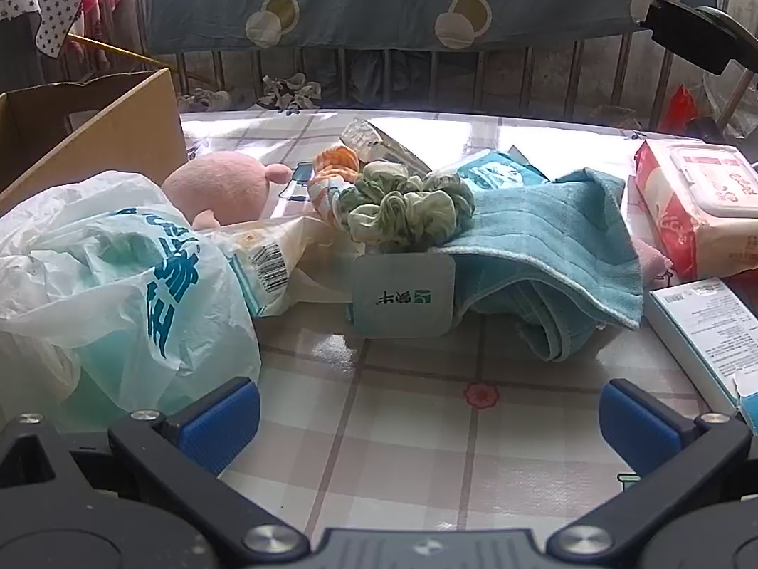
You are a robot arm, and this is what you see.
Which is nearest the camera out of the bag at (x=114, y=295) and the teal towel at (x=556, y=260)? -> The bag
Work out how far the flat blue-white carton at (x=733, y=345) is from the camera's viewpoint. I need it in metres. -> 0.322 metres
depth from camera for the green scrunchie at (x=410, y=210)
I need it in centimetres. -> 31.9 centimetres
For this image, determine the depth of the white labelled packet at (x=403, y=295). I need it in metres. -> 0.331 metres
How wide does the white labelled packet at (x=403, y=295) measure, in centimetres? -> 6.4 centimetres
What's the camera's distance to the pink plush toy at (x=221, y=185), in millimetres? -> 376 millimetres
